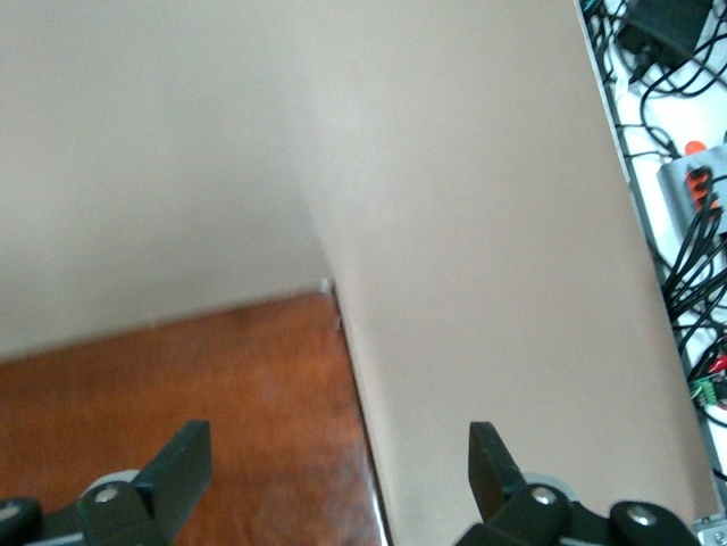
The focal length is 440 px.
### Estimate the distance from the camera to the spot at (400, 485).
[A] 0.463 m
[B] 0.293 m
A

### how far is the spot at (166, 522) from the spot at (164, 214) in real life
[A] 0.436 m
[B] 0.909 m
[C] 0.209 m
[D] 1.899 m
A

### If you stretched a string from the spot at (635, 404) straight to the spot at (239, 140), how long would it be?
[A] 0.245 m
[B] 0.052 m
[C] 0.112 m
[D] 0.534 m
D

